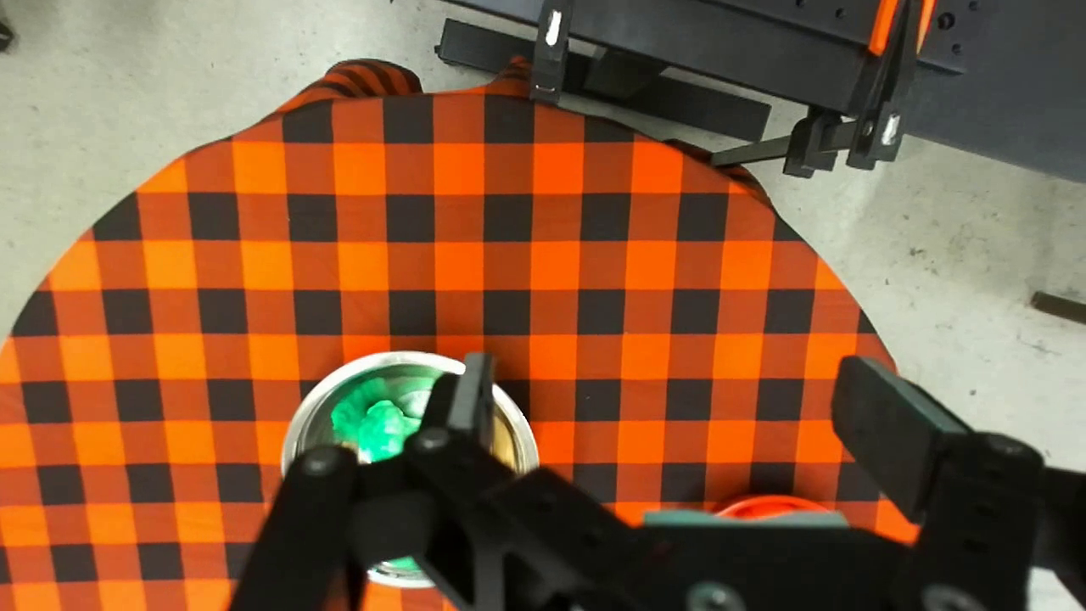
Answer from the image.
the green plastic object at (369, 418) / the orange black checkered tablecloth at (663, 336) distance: 26.0 centimeters.
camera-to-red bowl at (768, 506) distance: 54.7 centimeters.
